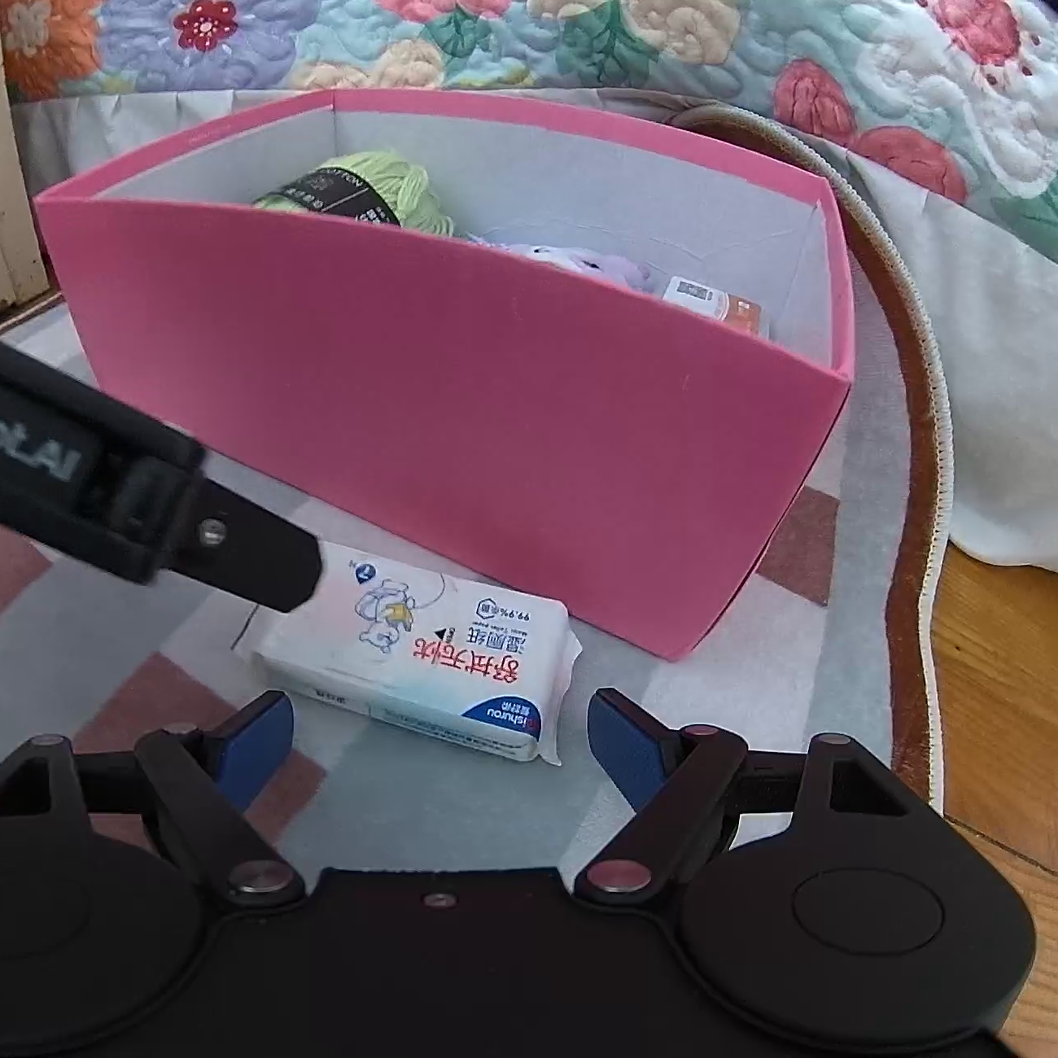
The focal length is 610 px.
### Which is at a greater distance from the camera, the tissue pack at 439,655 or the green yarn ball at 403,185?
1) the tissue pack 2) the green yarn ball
2

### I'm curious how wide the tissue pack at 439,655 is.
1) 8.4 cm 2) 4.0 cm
2

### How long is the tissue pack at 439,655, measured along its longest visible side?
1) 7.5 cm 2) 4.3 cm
1

